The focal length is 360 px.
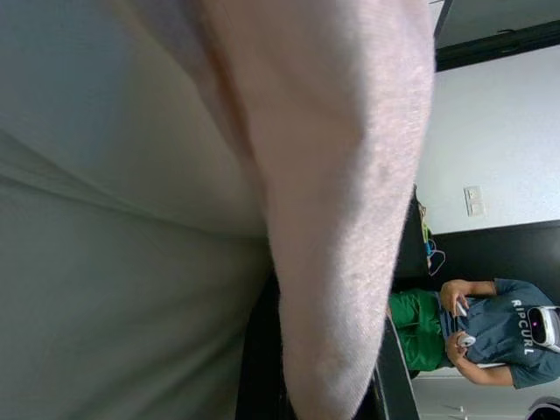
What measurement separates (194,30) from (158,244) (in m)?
0.048

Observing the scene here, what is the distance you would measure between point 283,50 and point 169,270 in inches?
2.16

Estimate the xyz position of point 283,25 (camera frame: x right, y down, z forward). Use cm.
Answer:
(0.1, -3.2, 6.1)

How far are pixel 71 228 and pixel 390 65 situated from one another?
0.248 feet

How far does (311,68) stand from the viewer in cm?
6.5

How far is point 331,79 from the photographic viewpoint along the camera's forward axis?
0.208ft

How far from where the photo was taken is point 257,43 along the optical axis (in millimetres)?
66

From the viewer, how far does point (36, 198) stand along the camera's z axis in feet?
0.268

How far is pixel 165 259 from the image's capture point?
0.084 meters

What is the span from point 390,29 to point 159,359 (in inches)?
3.27

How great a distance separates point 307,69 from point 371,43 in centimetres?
1.2

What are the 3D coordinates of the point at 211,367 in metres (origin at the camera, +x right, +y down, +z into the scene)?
(-0.016, 0.036, 0.081)

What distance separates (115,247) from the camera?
0.082 meters

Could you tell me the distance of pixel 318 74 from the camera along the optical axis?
0.212 feet

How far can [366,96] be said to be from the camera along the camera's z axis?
62mm

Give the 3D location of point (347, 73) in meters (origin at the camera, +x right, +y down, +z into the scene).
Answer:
(0.012, -0.023, 0.062)

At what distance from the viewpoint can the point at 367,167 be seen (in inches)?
2.58

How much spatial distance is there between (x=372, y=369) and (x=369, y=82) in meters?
0.050
